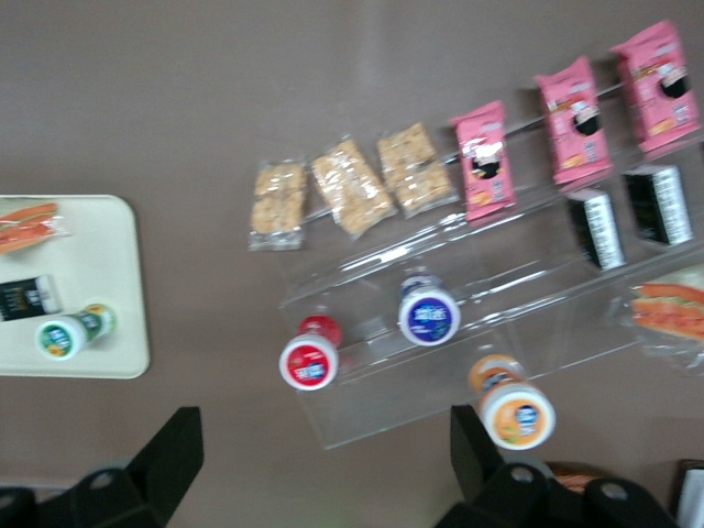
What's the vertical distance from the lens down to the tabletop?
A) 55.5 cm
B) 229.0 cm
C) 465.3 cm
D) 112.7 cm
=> A
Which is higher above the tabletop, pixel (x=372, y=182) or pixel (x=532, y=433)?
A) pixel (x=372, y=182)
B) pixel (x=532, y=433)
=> B
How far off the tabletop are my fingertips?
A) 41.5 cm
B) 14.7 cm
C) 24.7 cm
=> A
